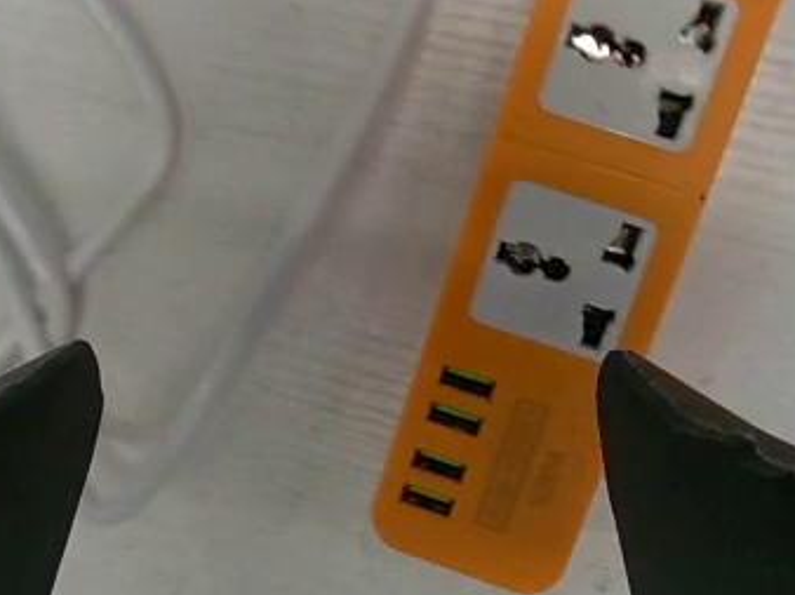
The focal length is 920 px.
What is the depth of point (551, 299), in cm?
20.7
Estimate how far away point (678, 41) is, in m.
0.193
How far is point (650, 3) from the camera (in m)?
0.192
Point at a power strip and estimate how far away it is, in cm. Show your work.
Pixel: (657, 3)
Edge pixels: (472, 206), (675, 274)
Span in pixels = sqrt((675 - 472)**2 + (274 - 206)**2) = 214 px
True span ~ 4.7 cm
Depth = focal length * true span / span in pixels = 920 * 4.7 / 214 = 20.2 cm
